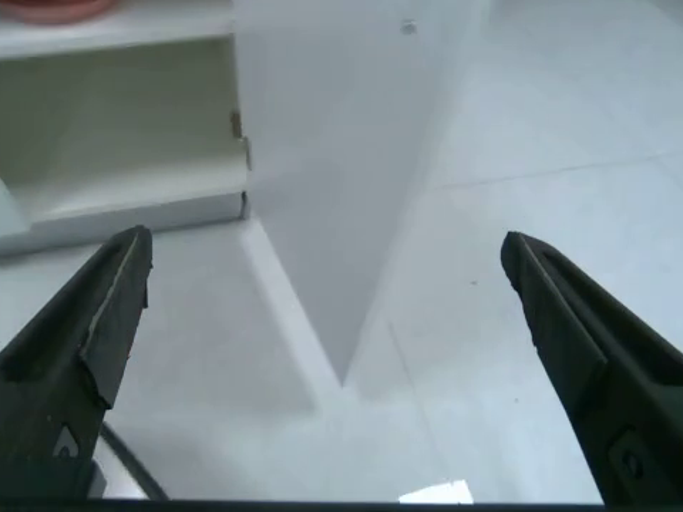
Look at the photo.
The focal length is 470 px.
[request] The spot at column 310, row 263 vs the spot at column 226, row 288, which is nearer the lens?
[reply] The spot at column 310, row 263.
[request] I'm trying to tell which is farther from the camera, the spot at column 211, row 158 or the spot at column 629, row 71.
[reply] The spot at column 629, row 71 is more distant.
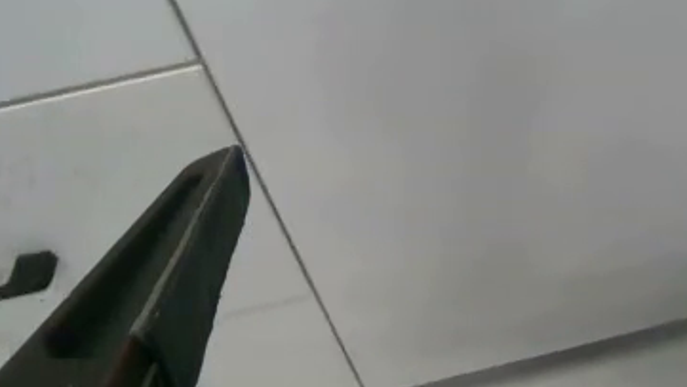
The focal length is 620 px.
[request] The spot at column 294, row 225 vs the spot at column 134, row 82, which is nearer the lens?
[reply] The spot at column 134, row 82.
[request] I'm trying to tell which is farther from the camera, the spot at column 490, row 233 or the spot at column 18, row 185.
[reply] The spot at column 490, row 233 is more distant.
